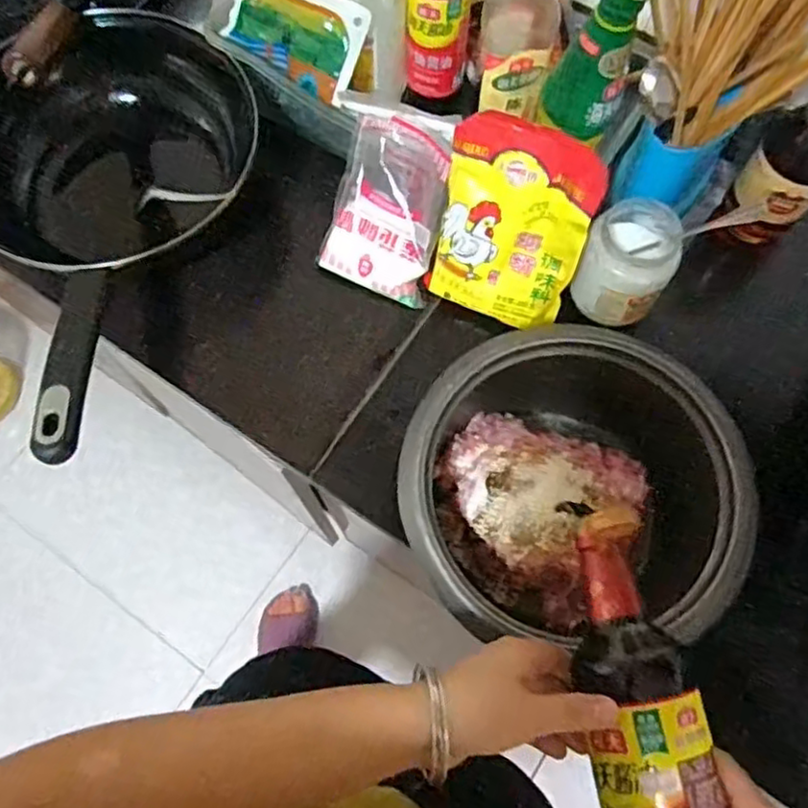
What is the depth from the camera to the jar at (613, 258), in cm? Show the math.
Edges: (652, 201), (605, 326)
Real span across the view ≈ 12.2 cm
Apparent span = sqrt((652 - 605)^2 + (326 - 201)^2) = 134 px
Focal length ≈ 680 px
Depth = focal length * real span / apparent span = 680 * 12.2 / 134 = 61.9 cm
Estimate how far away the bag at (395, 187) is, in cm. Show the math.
Edges: (401, 107), (373, 293)
Real span across the view ≈ 18.0 cm
Apparent span = sqrt((401 - 373)^2 + (293 - 107)^2) = 188 px
Depth = focal length * real span / apparent span = 680 * 18.0 / 188 = 65.1 cm
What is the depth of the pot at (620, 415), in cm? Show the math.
Edges: (395, 487), (757, 487)
Real span across the view ≈ 29.8 cm
Apparent span = 757 - 395 = 362 px
Depth = focal length * real span / apparent span = 680 * 29.8 / 362 = 56.0 cm
